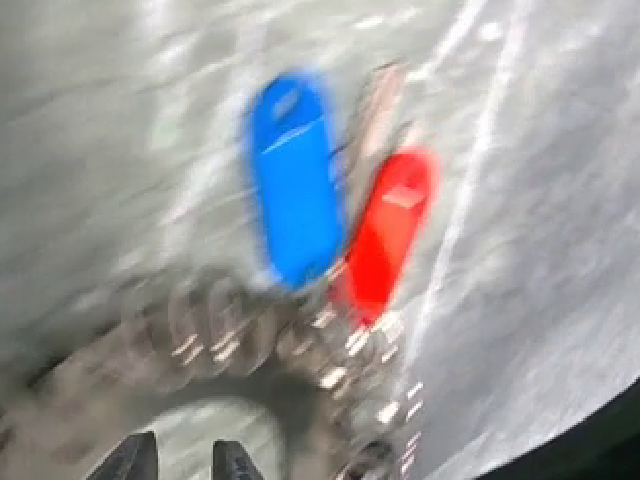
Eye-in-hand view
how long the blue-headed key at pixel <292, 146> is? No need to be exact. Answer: About 5 centimeters.
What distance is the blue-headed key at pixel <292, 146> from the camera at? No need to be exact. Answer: I'd say 17 centimeters.
